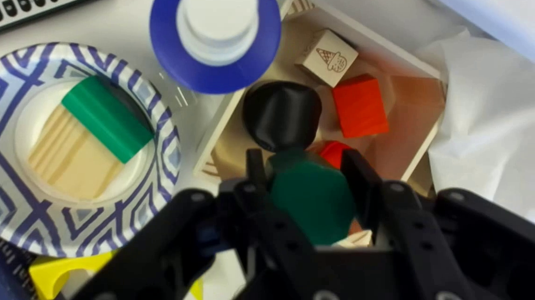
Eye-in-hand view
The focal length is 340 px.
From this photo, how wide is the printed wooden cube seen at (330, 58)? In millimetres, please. 32mm.
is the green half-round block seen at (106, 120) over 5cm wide No.
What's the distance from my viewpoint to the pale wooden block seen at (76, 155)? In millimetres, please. 265mm.
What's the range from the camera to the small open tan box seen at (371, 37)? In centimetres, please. 22cm.
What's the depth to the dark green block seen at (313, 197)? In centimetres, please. 14cm.
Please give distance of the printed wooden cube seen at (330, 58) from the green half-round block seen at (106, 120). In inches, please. 6in.
